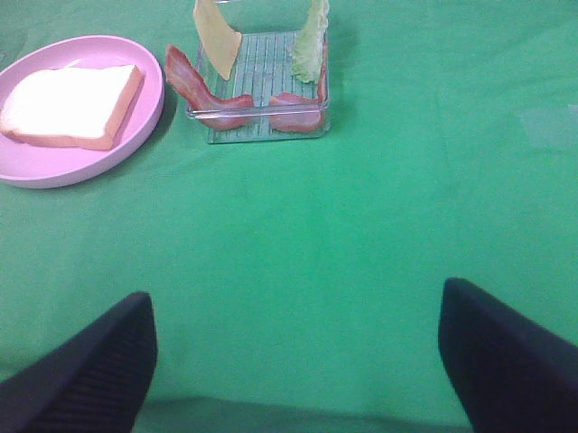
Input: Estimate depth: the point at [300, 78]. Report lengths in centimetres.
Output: 48.3
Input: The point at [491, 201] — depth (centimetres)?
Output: 37.5
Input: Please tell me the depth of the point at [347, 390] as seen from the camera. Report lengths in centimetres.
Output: 30.6
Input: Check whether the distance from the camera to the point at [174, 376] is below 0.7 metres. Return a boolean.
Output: True
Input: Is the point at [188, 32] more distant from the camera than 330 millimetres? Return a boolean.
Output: True
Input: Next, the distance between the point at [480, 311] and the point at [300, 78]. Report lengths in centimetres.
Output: 41.6
